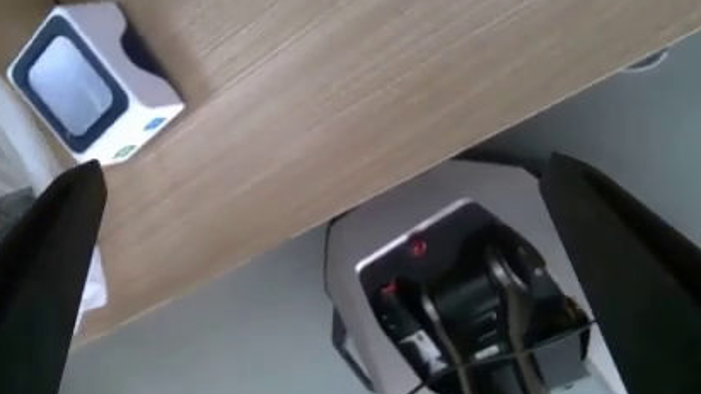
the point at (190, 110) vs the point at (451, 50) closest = point at (451, 50)
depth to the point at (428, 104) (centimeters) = 41
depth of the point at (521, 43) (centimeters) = 38
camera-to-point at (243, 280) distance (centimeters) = 138
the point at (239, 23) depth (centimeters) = 43
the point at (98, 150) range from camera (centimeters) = 44
